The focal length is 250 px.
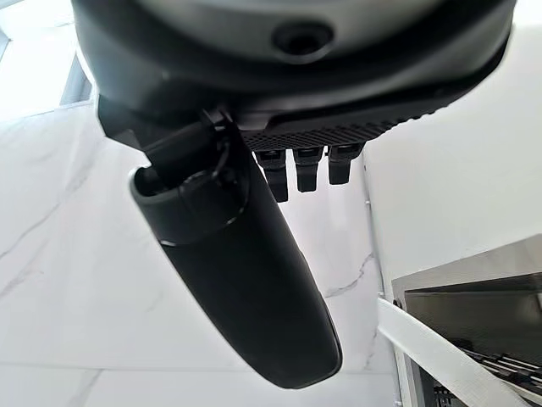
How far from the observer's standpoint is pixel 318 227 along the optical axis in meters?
0.599

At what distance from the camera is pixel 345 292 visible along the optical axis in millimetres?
539

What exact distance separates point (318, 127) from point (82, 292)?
32.10 inches

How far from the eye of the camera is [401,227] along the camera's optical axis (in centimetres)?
42.5

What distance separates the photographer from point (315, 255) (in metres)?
0.581

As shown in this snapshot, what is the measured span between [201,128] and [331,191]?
59.0 centimetres

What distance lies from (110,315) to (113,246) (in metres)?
0.175

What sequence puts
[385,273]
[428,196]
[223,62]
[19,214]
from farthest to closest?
[19,214], [385,273], [428,196], [223,62]

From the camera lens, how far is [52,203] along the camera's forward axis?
0.792m

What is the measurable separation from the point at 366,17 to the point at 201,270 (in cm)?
5.9

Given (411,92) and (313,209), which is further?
(313,209)

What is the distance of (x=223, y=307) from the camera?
66 mm

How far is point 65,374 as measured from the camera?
1.961 ft

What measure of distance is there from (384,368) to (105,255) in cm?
71.1

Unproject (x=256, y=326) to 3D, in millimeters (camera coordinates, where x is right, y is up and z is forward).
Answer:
(-4, -31, 68)

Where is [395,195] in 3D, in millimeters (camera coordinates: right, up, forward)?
(219, 30, 443)

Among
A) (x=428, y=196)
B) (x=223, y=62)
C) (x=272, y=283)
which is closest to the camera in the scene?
(x=223, y=62)

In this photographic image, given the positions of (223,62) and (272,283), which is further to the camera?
(272,283)

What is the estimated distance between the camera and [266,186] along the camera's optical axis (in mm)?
65

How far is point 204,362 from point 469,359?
0.522m

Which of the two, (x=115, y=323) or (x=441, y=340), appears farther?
(x=115, y=323)

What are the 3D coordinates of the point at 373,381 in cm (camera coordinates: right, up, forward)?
(19.6, -31.7, 47.9)

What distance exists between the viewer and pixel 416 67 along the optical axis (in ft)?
0.149
